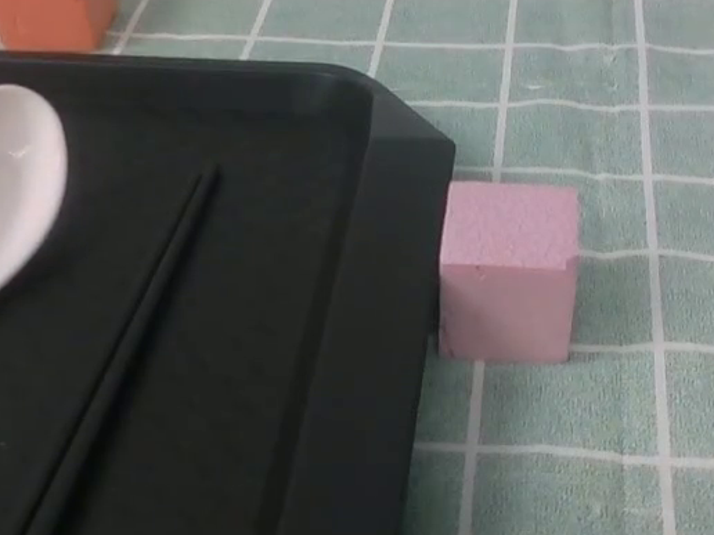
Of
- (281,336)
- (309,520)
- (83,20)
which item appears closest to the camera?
(309,520)

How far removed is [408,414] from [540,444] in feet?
0.139

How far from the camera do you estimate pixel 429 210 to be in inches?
12.79

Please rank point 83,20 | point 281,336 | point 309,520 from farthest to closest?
point 83,20 → point 281,336 → point 309,520

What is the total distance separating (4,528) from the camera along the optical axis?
28.4 cm

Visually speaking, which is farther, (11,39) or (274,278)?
(11,39)

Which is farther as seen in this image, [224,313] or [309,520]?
[224,313]

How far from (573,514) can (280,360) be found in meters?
0.086

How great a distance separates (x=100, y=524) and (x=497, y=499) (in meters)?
0.090

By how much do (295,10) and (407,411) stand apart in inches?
9.24

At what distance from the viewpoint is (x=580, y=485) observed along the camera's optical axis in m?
0.286

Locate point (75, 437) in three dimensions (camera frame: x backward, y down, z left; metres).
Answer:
(-0.302, 0.041, 0.068)

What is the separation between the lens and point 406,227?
0.321 meters

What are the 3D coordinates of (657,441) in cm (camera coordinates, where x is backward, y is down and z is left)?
(-29.5, 4.1, -7.1)

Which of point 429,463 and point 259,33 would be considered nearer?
point 429,463

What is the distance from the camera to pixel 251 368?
31.9cm

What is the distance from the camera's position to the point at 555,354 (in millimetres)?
315

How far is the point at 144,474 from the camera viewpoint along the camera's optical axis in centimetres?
29.3

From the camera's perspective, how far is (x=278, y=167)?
0.386 m

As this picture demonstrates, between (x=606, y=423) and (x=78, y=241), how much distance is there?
0.159m

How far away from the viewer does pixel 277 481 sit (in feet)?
0.948

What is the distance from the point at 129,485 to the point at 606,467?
0.111 meters

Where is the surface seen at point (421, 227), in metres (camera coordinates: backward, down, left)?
(-0.320, -0.010, -0.016)
